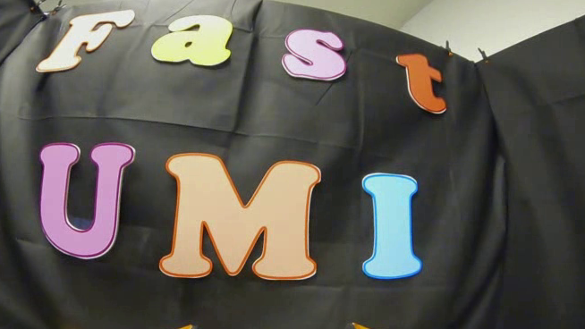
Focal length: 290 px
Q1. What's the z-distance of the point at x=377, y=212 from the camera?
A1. Around 70.3 centimeters.

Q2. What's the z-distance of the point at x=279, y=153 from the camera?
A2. Around 71.0 centimeters.

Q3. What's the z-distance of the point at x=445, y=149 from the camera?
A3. Around 86.4 centimeters.

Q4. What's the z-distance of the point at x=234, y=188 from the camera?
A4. Around 64.8 centimeters.

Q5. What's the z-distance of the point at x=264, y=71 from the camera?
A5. Around 81.1 centimeters.

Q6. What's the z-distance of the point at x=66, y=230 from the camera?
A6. Around 52.6 centimeters.

